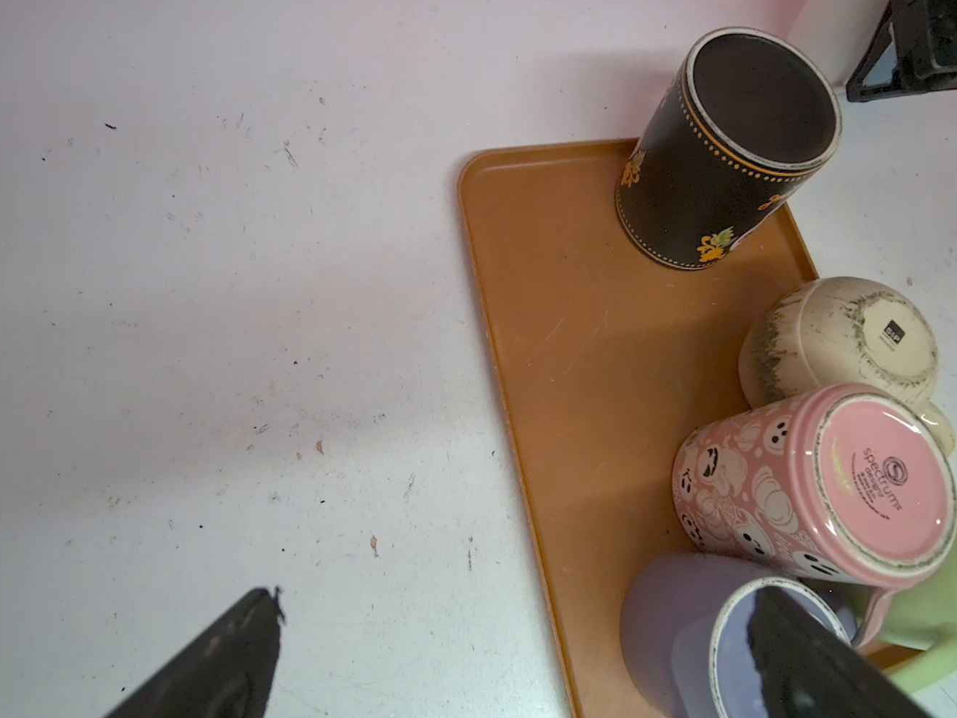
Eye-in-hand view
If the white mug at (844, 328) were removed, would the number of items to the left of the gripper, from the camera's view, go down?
no

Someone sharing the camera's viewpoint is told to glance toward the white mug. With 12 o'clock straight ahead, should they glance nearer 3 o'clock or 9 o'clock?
3 o'clock

